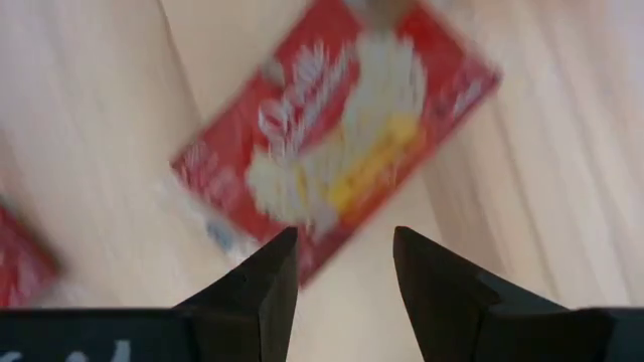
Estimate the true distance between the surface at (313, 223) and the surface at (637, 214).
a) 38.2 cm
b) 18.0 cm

b) 18.0 cm

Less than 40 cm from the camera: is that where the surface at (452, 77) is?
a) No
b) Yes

b) Yes

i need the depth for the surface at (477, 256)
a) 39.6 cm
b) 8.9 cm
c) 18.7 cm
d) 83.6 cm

c) 18.7 cm

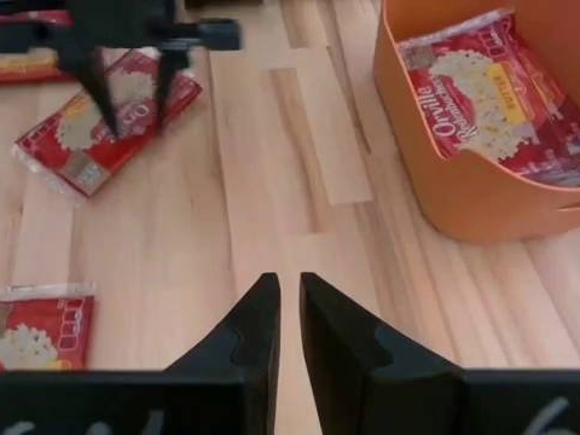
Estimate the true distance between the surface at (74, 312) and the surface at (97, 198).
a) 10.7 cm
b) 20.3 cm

a) 10.7 cm

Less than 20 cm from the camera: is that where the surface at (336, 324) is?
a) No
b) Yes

b) Yes

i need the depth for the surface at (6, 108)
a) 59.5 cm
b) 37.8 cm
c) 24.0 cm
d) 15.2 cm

b) 37.8 cm

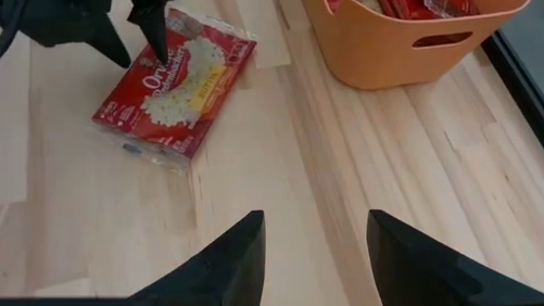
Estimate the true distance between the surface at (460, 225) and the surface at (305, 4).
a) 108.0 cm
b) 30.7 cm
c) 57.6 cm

b) 30.7 cm

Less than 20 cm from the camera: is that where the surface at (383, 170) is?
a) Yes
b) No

b) No

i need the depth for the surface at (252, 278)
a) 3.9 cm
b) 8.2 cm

b) 8.2 cm

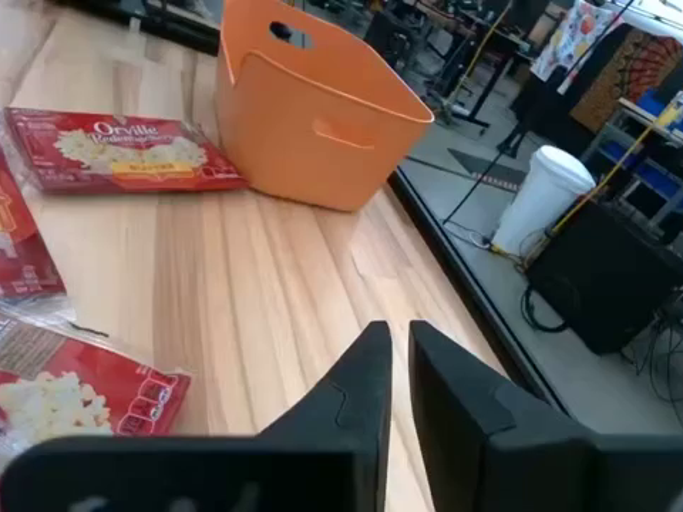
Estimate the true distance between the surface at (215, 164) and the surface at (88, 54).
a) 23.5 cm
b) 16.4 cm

a) 23.5 cm

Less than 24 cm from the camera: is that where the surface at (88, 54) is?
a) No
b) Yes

a) No

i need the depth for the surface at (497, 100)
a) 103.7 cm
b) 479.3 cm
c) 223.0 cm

b) 479.3 cm

